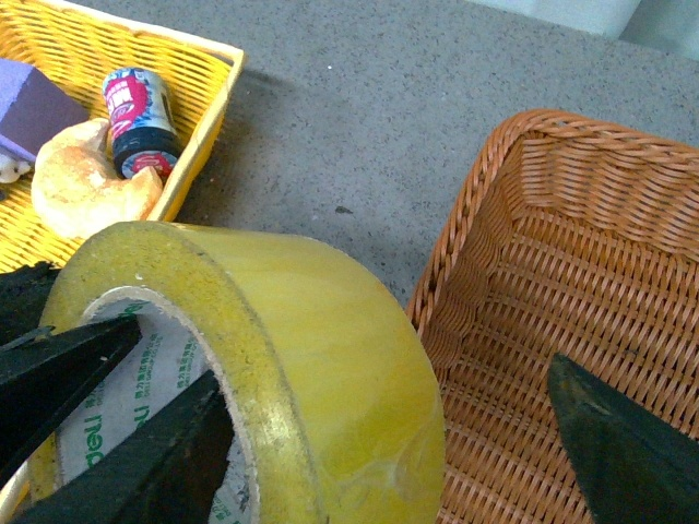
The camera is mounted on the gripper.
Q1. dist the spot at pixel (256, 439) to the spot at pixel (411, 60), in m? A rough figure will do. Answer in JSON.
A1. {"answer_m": 0.35}

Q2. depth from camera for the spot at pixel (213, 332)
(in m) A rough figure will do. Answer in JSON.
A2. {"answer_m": 0.08}

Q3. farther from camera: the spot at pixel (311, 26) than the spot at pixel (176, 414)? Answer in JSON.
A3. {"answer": true}

